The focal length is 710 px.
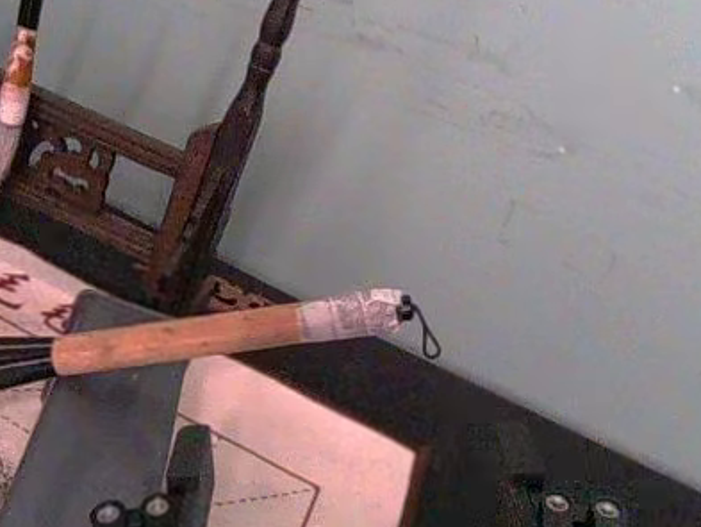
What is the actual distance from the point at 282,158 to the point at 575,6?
185 mm

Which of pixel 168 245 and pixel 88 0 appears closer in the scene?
pixel 168 245

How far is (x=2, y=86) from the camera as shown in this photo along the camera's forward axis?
29.8 cm

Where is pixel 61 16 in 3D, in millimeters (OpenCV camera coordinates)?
(-183, -156, 426)

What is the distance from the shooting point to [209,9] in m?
0.40

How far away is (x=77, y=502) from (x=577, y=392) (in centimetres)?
32.8

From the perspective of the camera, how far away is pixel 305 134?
0.42 metres

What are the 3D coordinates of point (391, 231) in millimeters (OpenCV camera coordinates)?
(25, -20, 431)

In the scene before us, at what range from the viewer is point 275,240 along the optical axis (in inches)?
17.79

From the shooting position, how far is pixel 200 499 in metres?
0.15

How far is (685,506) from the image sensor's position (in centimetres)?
42.4

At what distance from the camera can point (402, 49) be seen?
0.39 metres

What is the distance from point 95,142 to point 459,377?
0.26 meters

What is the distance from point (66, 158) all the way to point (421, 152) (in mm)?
194

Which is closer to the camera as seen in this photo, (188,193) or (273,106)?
(188,193)

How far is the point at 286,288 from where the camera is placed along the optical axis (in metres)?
0.46

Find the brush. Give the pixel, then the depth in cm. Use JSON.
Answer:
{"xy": [184, 336], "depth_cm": 22.1}

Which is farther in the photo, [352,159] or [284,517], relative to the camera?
[352,159]
